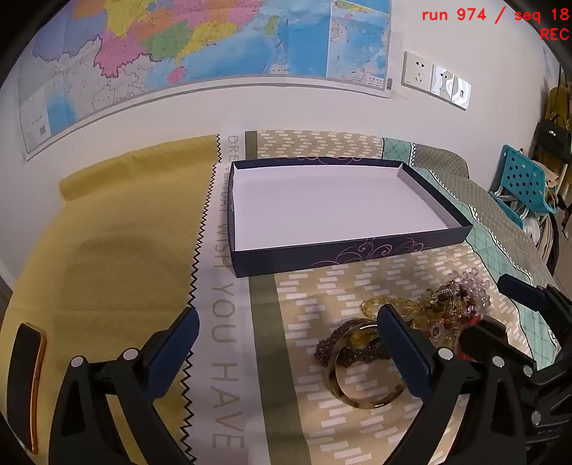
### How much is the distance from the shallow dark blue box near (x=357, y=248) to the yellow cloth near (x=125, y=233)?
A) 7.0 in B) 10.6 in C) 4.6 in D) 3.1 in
B

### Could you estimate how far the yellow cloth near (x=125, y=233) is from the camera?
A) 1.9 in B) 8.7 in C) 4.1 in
B

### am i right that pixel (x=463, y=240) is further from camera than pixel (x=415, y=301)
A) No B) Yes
B

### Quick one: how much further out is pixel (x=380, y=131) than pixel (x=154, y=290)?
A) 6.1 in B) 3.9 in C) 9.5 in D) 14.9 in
C

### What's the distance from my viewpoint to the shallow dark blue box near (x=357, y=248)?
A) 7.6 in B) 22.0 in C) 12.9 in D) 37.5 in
A

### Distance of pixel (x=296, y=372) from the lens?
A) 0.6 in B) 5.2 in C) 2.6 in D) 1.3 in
B

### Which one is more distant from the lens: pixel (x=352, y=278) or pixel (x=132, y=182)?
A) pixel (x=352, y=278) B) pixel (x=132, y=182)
B

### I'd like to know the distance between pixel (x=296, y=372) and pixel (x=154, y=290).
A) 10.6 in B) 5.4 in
B

